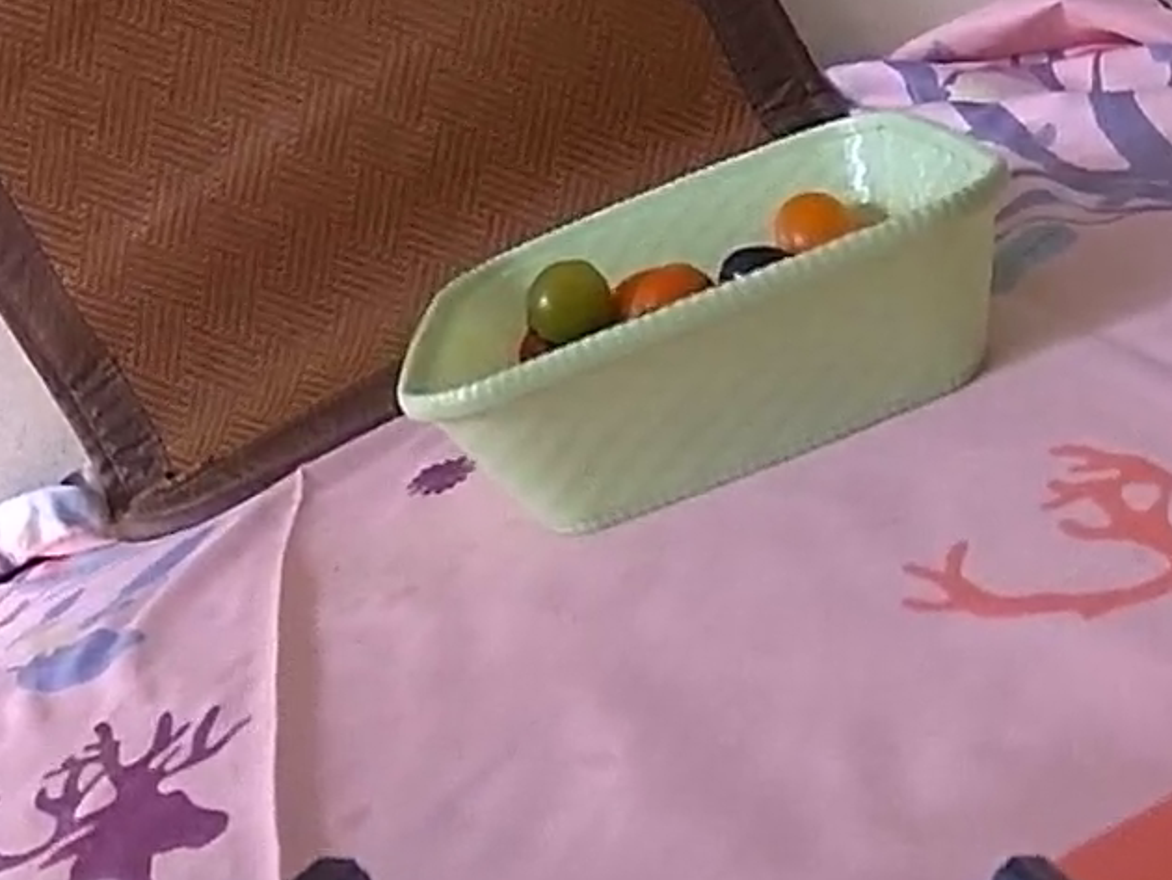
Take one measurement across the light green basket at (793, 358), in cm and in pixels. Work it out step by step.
Physical size ≈ 14.8 cm
Edge pixels: (449, 433), (994, 212)
Apparent size = √((994 - 449)² + (433 - 212)²) = 588 px
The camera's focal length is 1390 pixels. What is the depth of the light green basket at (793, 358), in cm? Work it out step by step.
Depth = focal length × physical size / apparent size = 1390 × 14.8 / 588 = 35.0 cm
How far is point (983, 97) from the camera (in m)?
0.591
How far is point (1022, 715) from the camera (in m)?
0.244
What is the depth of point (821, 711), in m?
0.267
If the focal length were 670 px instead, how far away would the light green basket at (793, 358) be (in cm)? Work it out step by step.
Depth = focal length × physical size / apparent size = 670 × 14.8 / 588 = 16.9 cm
